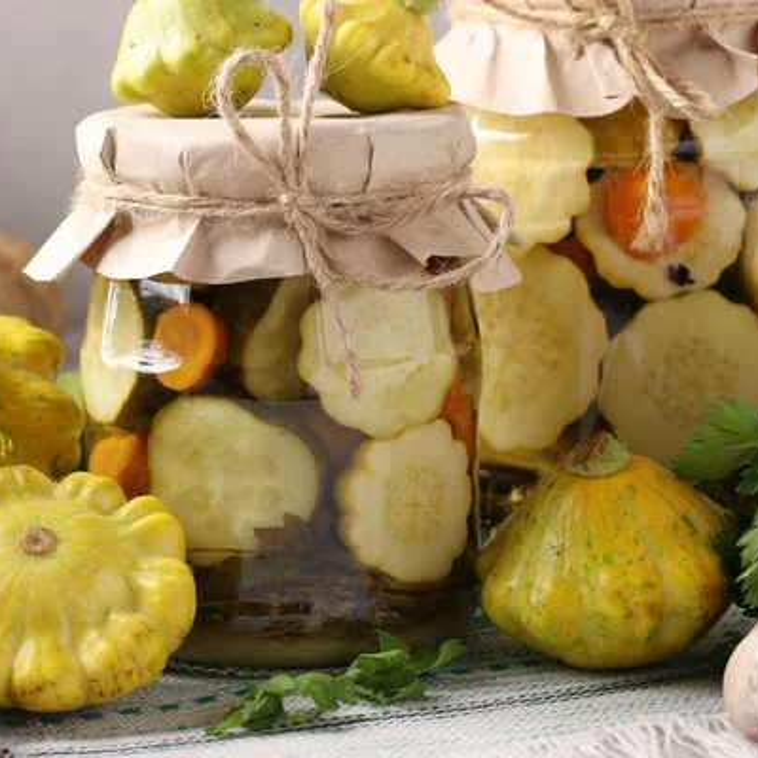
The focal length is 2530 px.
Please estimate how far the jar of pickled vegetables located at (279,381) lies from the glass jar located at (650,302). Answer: Approximately 12.3 cm.
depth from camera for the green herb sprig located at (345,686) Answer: Approximately 58.0 cm.
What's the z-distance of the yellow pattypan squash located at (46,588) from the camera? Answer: Approximately 56.1 cm.
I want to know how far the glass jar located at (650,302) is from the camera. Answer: Approximately 65.2 cm.
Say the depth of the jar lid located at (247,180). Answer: Approximately 56.7 cm.
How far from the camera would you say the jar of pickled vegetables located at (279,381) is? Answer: Approximately 57.7 cm.
